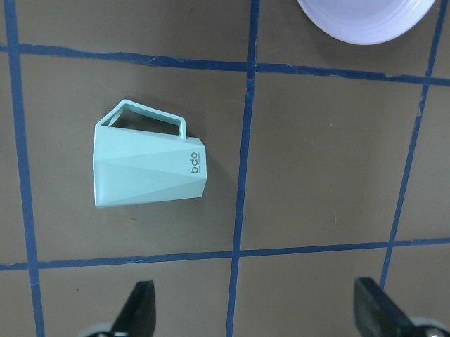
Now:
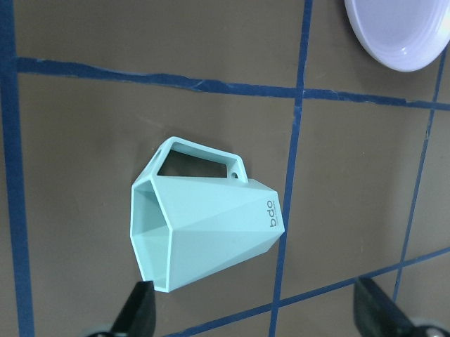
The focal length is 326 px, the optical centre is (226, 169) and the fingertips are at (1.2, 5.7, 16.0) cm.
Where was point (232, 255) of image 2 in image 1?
[153, 189]
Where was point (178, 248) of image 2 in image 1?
[100, 175]
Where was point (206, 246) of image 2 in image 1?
[126, 177]
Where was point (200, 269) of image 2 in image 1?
[123, 195]
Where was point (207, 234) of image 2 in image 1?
[126, 168]
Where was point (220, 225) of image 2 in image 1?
[139, 163]
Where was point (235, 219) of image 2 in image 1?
[156, 161]
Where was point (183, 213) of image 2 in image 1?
[108, 151]
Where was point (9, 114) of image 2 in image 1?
[15, 81]
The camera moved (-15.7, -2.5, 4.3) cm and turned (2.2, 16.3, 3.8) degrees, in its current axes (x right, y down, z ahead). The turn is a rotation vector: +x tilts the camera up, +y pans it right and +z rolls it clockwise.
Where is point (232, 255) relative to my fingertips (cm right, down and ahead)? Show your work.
Match in image 1: (153, 189)
Lens distortion: small
Corrected for the turn = (153, 189) rotated by (-2.2, -16.3, -3.8) degrees = (48, 213)
Parallax in x = 48 - 232 = -184 px
Pixels from centre = 48 - 226 = -178 px
Depth = (focal length * move right - pixels from centre * move ahead) / parallax = (326 * (-15.7) - (-178) * 4.3) / (-184) = (-5118.2 - (-765.4)) / (-184) = -4352.8 / (-184) = 23.7 cm
Right of the camera = (x - centre x) * depth / focal length = (232 - 226) * 23.7 / 326 = 0.4 cm
Down from the camera = (y - centre y) * depth / focal length = (255 - 169) * 23.7 / 326 = 6.3 cm
From the fingertips = (right, down, depth) - fingertips = (0.4, 6.3, 23.7) - (1.2, 5.7, 16.0) = (-0.8, 0.6, 7.7) cm
Would closing now pinch that exact spot? no
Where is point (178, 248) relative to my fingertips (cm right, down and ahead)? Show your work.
Match in image 1: (100, 175)
Lens distortion: small
Corrected for the turn = (100, 175) rotated by (-2.2, -16.3, -3.8) degrees = (-23, 203)
Parallax in x = -23 - 178 = -201 px
Pixels from centre = -23 - 226 = -249 px
Depth = (focal length * move right - pixels from centre * move ahead) / parallax = (326 * (-15.7) - (-249) * 4.3) / (-201) = (-5118.2 - (-1070.7)) / (-201) = -4047.5 / (-201) = 20.1 cm
Right of the camera = (x - centre x) * depth / focal length = (178 - 226) * 20.1 / 326 = -3.0 cm
Down from the camera = (y - centre y) * depth / focal length = (248 - 169) * 20.1 / 326 = 4.9 cm
From the fingertips = (right, down, depth) - fingertips = (-3.0, 4.9, 20.1) - (1.2, 5.7, 16.0) = (-4.2, -0.8, 4.1) cm
Would closing now pinch that exact spot? no
